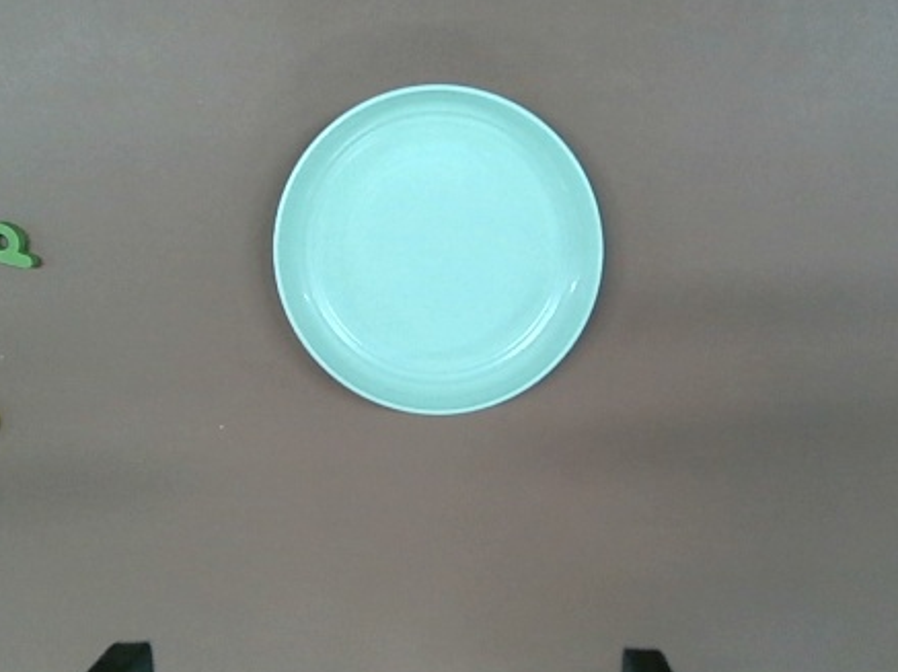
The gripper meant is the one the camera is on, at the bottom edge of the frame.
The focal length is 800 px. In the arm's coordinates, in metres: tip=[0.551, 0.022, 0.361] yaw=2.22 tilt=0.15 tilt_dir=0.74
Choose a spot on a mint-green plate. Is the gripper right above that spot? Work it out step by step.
Mint-green plate: at (438, 229)
Going straight down, the gripper lands at: (416, 326)
Error right in the picture ≈ 0.015 m
Error up in the picture ≈ 0.061 m
Picture right, in the arm's axes = (cos(yaw), sin(yaw)) = (cos(2.22), sin(2.22)) = (-0.605, 0.797)
Picture up, in the arm's axes = (-sin(yaw), cos(yaw)) = (-0.797, -0.605)
Move = error right · picture right + error up · picture up = 0.015 · (-0.605, 0.797) + 0.061 · (-0.797, -0.605) = (-0.058, -0.025) m
Target = tip + move = (0.551, 0.022) + (-0.058, -0.025) = (0.493, -0.003) m
Distance to move = √((-0.058)² + (-0.025)²) = 0.063 m
Lined up (within 0.02 m)? 0.063 ≥ 0.02, so no
